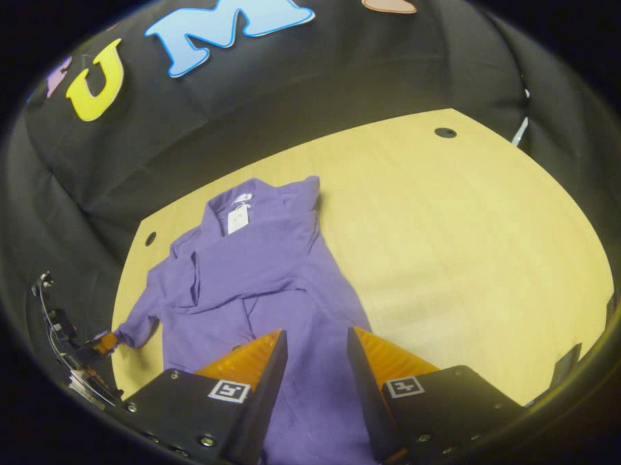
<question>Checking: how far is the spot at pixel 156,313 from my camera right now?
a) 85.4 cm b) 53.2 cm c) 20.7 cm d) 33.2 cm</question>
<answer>d</answer>
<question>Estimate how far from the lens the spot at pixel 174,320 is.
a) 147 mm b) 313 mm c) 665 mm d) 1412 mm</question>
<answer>b</answer>
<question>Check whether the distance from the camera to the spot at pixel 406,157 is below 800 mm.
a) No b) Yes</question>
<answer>b</answer>
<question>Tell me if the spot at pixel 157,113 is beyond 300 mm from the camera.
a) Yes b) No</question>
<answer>a</answer>
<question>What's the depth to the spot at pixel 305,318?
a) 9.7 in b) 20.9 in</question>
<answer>a</answer>
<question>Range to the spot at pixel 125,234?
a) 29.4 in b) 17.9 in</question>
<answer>a</answer>
